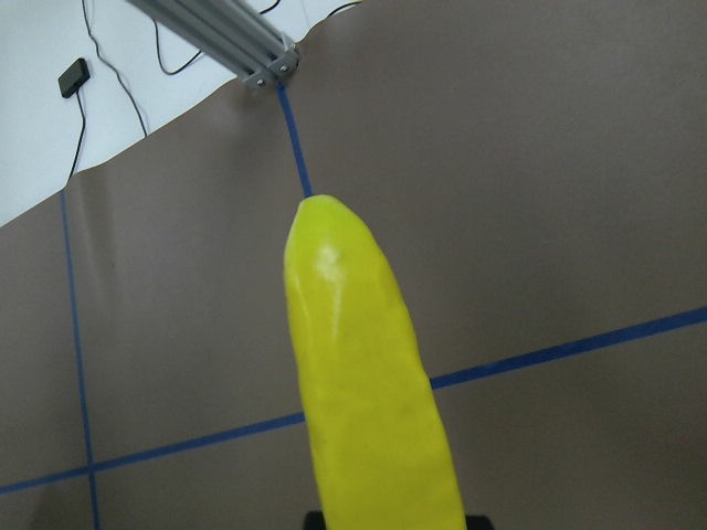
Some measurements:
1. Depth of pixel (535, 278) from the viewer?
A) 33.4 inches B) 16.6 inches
B
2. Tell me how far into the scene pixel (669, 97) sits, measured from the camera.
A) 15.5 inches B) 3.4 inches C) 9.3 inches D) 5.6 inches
A
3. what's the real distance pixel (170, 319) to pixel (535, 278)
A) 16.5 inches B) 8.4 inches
A
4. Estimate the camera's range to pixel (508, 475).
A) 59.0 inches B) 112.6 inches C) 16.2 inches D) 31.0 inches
C
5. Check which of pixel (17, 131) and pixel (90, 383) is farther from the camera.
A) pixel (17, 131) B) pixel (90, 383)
A
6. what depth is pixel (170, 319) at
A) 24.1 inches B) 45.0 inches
A
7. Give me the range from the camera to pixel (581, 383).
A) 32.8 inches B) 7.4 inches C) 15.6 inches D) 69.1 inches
C
